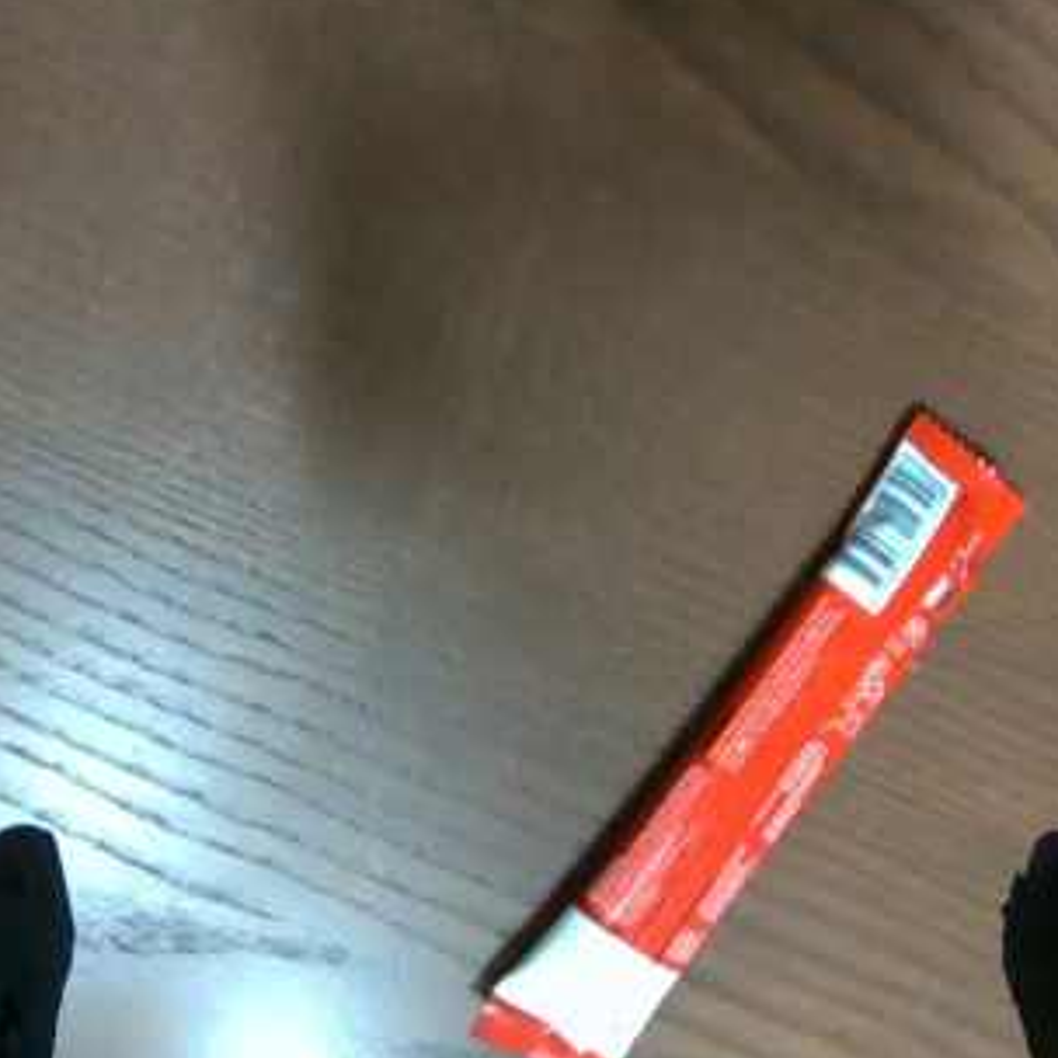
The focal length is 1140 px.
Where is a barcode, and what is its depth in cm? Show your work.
Position in the image: (913, 495)
Opposite edges: (854, 595), (931, 467)
Apparent size = sqrt((931 - 854)^2 + (595 - 467)^2) = 149 px
Real size ≈ 3.1 cm
Depth = focal length * real size / apparent size = 1140 * 3.1 / 149 = 23.7 cm
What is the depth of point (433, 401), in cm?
22.1
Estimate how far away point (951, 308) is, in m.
0.23
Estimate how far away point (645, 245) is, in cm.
22.4
